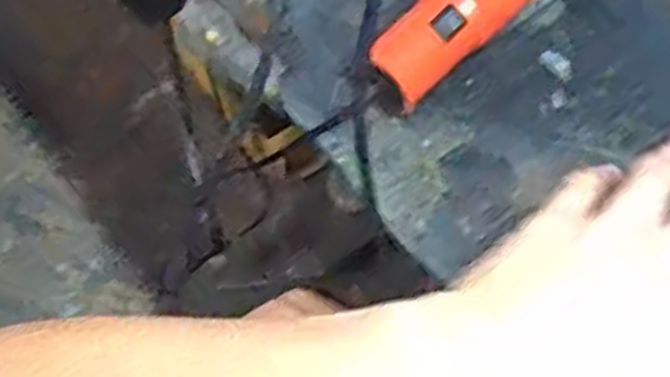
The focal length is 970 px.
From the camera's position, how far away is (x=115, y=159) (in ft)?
4.06

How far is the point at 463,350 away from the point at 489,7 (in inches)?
10.56

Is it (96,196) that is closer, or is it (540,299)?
(540,299)

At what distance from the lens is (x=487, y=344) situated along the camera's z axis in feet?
1.09

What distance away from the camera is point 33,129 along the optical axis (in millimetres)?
1258

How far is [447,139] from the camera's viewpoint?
0.54 meters

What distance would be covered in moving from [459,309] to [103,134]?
965 millimetres

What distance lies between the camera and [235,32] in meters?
0.58

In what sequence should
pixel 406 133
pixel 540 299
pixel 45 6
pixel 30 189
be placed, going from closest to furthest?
pixel 540 299
pixel 406 133
pixel 30 189
pixel 45 6

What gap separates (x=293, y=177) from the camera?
1.23 m

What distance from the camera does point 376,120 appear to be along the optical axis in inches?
21.12

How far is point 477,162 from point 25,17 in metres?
1.09

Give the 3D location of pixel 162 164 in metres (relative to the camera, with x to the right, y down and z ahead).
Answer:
(-0.223, -0.030, 1.240)

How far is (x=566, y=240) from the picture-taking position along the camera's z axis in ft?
1.17

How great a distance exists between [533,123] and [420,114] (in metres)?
0.06

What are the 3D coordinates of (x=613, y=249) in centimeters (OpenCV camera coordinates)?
(10.0, 2.2, 35.2)

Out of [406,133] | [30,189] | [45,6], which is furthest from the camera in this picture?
[45,6]

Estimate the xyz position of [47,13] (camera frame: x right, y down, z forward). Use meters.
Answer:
(-0.433, -0.264, 1.438)

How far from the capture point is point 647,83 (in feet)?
1.82

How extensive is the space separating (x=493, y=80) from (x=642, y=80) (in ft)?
0.27

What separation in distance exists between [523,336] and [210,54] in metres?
0.32

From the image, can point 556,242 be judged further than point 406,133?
No
